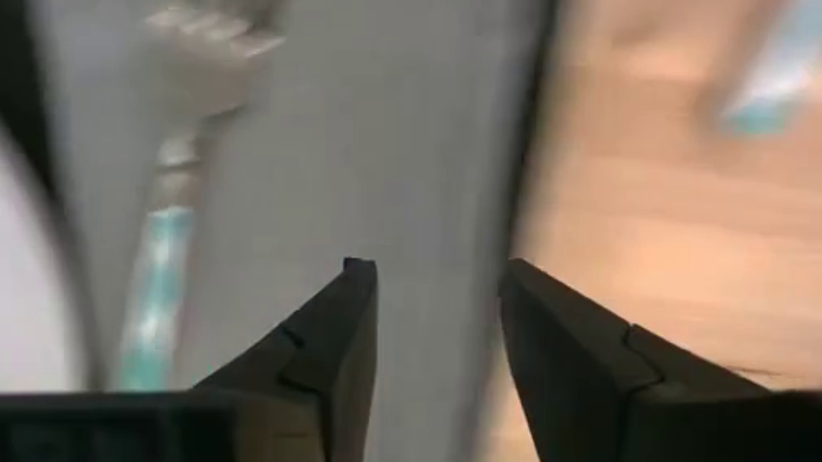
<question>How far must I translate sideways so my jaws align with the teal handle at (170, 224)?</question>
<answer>8.0 centimetres to the left.</answer>
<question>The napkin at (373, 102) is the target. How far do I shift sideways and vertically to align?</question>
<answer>1.9 centimetres to the left; 2.9 centimetres up.</answer>
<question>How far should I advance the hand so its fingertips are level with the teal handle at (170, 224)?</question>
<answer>5.0 centimetres.</answer>
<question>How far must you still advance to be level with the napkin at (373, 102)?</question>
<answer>5.3 centimetres.</answer>
